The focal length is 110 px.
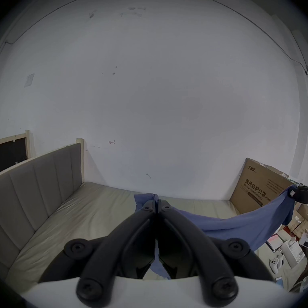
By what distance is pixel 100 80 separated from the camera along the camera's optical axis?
0.721 metres

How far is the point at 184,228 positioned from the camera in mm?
62

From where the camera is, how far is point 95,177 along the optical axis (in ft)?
3.029

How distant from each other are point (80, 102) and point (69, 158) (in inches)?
18.64

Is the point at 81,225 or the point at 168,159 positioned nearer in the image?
the point at 81,225

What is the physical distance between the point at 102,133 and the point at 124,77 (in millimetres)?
466

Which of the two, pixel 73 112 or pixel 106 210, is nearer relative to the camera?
pixel 106 210

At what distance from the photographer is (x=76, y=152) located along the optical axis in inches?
29.42

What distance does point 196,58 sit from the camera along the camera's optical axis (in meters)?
0.673

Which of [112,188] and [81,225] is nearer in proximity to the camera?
[81,225]

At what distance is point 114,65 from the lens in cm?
69.1

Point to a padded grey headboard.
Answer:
(26, 187)

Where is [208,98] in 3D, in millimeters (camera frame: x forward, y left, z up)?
(766, -430, 442)

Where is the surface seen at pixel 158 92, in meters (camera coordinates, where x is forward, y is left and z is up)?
(0.759, -0.033, 0.453)

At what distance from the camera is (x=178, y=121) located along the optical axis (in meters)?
0.817

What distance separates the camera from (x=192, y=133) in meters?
0.840

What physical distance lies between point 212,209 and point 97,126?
1.194 m

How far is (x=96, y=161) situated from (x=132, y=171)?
0.315 meters
